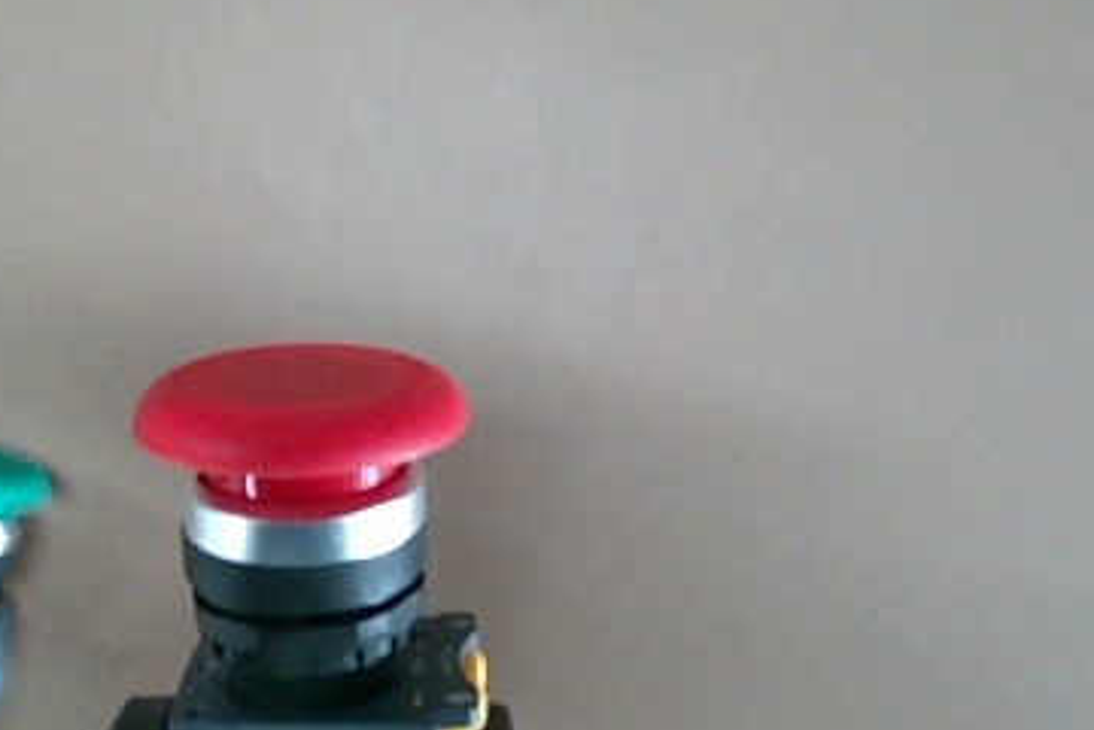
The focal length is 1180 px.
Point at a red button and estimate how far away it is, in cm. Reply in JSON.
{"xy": [308, 430], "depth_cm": 12.7}
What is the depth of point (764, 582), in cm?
30.1
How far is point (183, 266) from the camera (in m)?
0.30
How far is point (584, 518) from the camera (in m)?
0.30
